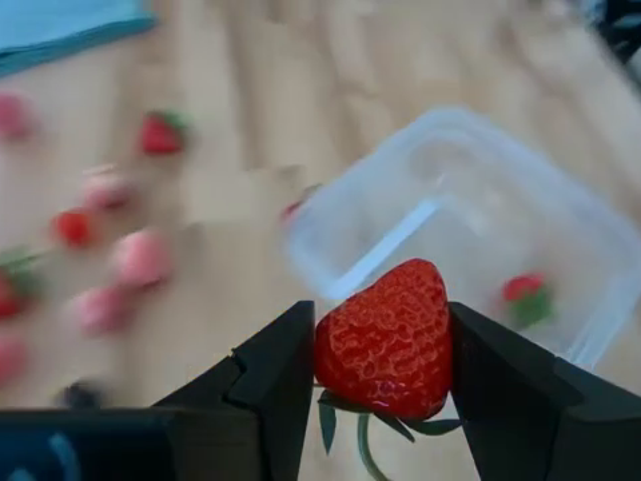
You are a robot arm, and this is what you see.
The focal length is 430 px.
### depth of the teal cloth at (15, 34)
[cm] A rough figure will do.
38

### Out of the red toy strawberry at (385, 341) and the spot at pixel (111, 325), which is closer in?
red toy strawberry at (385, 341)

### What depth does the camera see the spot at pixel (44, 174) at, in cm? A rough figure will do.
32

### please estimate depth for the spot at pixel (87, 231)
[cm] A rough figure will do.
29

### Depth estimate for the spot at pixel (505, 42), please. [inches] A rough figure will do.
18

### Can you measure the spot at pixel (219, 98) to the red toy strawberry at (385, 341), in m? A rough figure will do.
0.33

